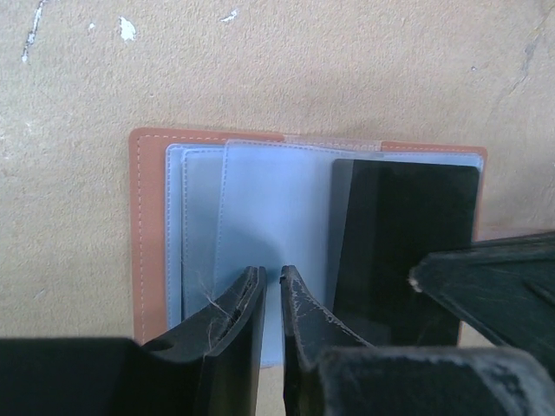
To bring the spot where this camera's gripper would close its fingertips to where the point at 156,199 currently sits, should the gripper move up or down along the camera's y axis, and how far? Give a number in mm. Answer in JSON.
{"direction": "up", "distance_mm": 30}

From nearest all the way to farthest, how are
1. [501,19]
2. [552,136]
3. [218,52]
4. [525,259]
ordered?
[525,259], [218,52], [501,19], [552,136]

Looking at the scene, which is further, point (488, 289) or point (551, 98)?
point (551, 98)

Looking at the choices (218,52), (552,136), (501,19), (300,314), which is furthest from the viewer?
(552,136)

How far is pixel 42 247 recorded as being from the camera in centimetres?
13.5

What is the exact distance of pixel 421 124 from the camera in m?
0.17

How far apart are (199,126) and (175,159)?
1.6 centimetres

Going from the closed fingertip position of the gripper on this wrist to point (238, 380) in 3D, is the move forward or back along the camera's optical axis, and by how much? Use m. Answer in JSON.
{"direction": "back", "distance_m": 0.067}

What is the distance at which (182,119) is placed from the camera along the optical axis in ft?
0.46

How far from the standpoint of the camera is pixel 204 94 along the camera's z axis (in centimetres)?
14.1

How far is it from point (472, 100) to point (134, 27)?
6.00 inches

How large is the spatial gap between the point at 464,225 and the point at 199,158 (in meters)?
0.12

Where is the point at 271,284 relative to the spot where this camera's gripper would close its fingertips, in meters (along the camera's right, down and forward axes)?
(0.000, 0.006, 0.008)

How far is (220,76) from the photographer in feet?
0.47

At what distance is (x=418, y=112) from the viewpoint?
0.17 meters

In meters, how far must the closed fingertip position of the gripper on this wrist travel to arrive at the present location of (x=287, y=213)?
0.03

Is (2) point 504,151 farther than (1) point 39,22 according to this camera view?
Yes

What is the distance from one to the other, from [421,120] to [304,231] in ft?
0.25

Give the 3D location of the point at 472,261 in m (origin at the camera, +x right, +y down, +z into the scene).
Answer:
(0.068, 0.019, 0.127)

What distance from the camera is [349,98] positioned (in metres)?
0.16

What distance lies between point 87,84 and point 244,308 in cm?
9.4

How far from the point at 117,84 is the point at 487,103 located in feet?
0.55

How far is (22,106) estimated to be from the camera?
0.411 feet

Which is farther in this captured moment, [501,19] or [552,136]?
[552,136]

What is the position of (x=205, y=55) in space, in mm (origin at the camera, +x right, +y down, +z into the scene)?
(-26, -57, 139)

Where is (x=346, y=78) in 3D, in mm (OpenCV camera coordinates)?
(29, -55, 157)

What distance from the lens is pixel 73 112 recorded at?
130 mm
